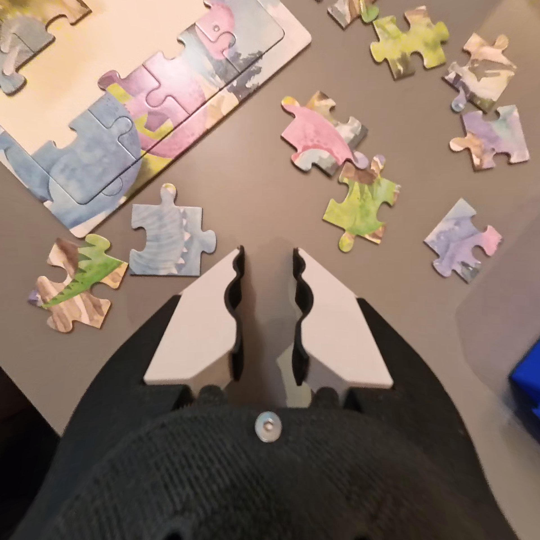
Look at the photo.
From where this photo was taken, how far away is the surface at 337,335? Report lengths in millimetres. Digits only. Answer: 76
If I'm looking through this camera, how far away is the surface at 392,491? Report lengths in millimetres. Digits only. Answer: 41
How far away from the viewer does the surface at 404,279 sit? Report lengths in millimetres. Digits only. Answer: 165
